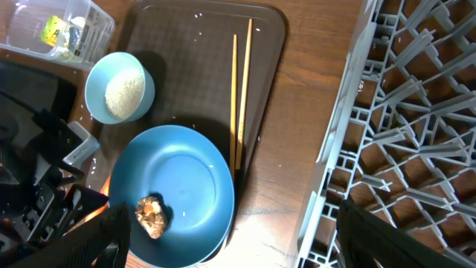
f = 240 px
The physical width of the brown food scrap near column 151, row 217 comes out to 40mm.
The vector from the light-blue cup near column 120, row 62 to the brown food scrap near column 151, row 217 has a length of 264mm.
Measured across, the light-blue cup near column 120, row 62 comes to 118mm.
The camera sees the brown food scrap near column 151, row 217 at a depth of 371mm.
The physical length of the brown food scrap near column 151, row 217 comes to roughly 64mm.
